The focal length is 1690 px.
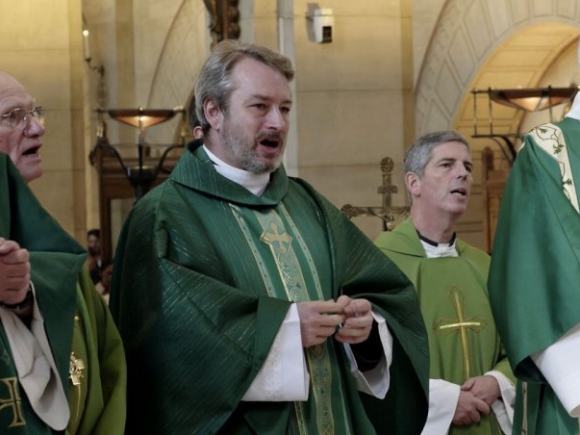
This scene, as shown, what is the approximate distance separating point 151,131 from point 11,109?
50.2 ft

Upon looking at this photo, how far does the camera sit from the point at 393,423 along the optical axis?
15.1 ft

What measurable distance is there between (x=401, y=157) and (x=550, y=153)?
5.39 metres

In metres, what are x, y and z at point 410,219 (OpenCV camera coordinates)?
(0.41, 0.01, 5.80)

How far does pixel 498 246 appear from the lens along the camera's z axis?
4.88 meters

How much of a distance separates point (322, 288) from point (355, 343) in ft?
0.59

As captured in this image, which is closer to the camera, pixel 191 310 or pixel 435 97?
pixel 191 310

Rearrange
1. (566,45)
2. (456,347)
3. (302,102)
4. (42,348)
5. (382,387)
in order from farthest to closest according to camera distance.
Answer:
(566,45), (302,102), (456,347), (382,387), (42,348)

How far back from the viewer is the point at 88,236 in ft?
43.2

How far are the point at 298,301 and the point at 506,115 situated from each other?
1188cm

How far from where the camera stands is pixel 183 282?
4.22 metres

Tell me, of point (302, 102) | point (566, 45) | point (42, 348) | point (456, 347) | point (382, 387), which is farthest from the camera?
point (566, 45)

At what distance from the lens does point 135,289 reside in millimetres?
4355

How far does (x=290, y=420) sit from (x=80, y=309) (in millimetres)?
609

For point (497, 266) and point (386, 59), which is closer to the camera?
point (497, 266)

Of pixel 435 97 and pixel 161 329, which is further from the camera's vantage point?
pixel 435 97

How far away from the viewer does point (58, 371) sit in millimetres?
3734

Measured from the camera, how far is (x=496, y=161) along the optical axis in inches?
643

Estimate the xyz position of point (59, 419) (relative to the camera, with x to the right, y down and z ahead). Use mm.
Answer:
(-511, 446, 3753)

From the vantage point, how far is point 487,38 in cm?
1537

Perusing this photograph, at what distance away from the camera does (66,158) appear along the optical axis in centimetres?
1191

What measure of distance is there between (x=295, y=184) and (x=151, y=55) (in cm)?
1453

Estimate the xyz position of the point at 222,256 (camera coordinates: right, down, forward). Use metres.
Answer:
(-0.17, 0.10, 4.36)
